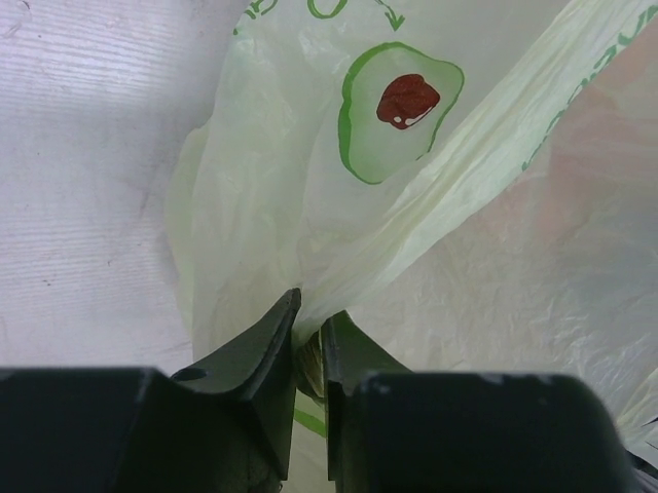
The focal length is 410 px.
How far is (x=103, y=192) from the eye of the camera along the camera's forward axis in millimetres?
260

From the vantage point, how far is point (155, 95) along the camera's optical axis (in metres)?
0.256

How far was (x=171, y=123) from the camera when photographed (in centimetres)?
26.6

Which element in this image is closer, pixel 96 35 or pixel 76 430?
pixel 76 430

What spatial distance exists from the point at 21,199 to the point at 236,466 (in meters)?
0.257

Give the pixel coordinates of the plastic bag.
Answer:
(258, 185)

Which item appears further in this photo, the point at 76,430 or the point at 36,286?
the point at 36,286

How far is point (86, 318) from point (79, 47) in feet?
0.571

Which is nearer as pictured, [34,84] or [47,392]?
[47,392]

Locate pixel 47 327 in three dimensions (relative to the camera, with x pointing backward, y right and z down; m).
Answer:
(-0.270, -0.189, 0.051)

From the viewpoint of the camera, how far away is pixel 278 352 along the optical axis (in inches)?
3.52

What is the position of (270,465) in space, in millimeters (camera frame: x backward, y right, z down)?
(-81, -11, 43)

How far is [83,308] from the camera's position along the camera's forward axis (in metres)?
0.277

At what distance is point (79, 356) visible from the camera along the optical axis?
28.6 centimetres

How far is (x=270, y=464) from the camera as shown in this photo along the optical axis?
0.266 ft

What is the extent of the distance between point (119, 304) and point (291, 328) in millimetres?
223

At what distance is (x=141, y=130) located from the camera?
0.259 meters

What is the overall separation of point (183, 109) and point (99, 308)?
0.150m
